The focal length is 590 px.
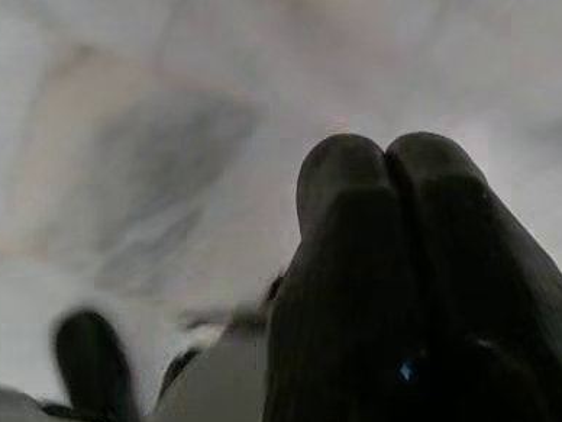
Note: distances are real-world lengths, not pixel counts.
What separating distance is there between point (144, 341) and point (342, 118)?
13.03 inches

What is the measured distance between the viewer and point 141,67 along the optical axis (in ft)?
2.170

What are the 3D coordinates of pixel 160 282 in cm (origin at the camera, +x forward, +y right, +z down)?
(66.9, -13.2, 7.7)

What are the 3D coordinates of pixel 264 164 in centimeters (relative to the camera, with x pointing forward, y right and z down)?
(64.2, -1.7, -5.1)

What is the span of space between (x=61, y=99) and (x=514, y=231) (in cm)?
68.8

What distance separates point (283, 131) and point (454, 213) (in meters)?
0.578

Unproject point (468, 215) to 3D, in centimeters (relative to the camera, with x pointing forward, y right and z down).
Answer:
(6.6, 2.2, 0.1)

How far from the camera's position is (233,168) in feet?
2.123

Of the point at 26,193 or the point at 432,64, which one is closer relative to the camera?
the point at 432,64

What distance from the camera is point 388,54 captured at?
0.616 m

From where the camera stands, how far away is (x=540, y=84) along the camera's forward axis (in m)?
0.592

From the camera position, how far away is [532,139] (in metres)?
0.595

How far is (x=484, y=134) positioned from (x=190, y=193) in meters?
0.326

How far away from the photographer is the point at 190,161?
0.653 m

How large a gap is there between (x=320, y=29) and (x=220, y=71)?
0.121 meters

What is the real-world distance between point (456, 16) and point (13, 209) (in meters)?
0.546

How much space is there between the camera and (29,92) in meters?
0.691

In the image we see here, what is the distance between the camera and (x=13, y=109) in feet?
2.280

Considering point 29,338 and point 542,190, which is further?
point 29,338

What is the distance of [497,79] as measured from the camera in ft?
1.963

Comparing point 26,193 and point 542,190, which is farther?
point 26,193
